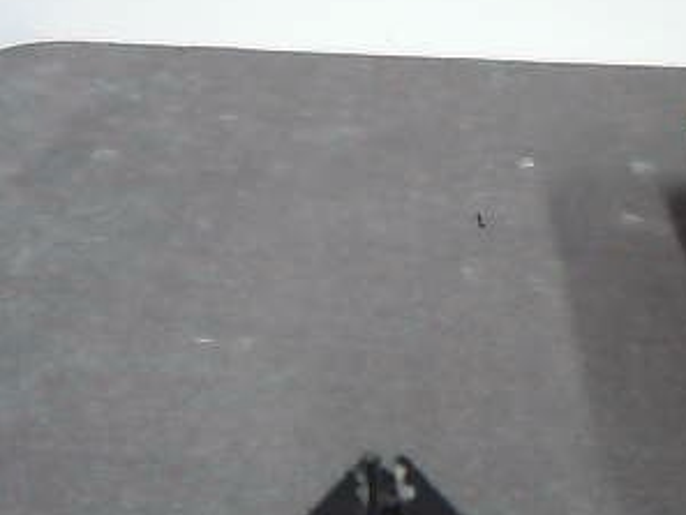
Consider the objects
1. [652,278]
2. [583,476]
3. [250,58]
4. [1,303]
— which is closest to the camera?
[583,476]

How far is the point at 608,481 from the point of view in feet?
1.090

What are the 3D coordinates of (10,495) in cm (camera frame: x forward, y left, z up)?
(32.2, 10.1, -7.2)

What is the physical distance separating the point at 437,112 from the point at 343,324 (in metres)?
0.265

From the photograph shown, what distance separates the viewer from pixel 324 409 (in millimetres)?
363

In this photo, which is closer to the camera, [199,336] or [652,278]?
[199,336]

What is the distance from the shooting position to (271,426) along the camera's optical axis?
0.355 metres

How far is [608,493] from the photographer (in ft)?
1.075

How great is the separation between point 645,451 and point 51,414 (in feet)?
0.657

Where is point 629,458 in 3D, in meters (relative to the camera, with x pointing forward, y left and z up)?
(0.343, -0.095, -0.067)

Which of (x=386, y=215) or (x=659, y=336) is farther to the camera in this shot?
(x=386, y=215)

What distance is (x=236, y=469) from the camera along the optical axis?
0.334 m

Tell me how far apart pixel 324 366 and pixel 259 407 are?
3.5 cm

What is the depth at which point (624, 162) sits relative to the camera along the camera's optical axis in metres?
0.576

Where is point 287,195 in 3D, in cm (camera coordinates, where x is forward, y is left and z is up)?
(52.7, 2.8, 3.1)

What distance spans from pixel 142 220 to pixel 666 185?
26.9 cm

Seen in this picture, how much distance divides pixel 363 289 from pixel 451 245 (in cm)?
6.0

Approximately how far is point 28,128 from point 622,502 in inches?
16.34

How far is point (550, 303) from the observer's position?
1.421ft

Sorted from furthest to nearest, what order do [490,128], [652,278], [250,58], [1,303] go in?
[250,58] > [490,128] > [652,278] > [1,303]

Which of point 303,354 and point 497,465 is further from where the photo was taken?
point 303,354

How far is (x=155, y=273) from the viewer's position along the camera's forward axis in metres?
0.449

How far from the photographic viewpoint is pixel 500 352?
39.9 centimetres
